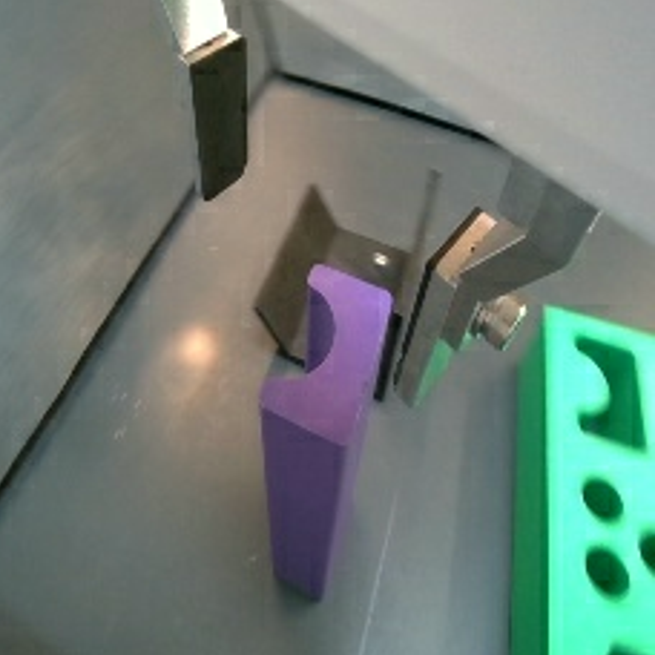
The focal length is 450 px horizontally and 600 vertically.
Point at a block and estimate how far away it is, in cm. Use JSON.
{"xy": [314, 426], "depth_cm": 15.9}
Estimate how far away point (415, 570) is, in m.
0.283
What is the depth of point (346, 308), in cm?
18.4
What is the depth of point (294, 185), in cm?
45.6
